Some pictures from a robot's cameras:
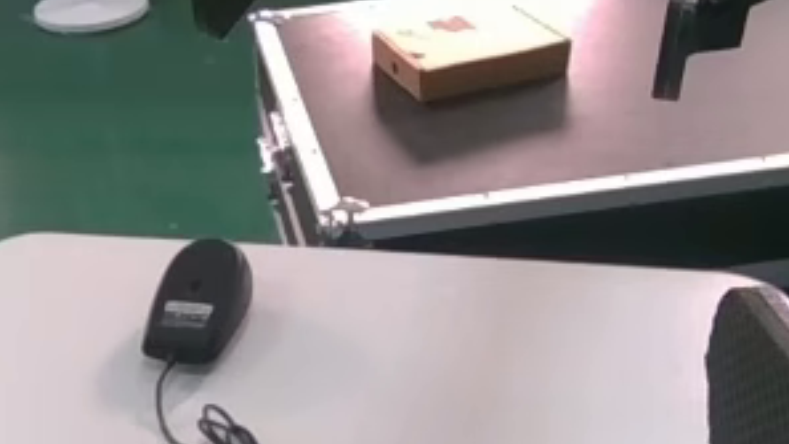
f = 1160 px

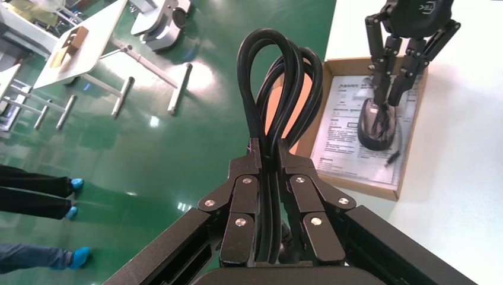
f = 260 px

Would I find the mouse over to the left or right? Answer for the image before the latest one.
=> Left.
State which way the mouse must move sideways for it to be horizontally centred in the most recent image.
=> Left.
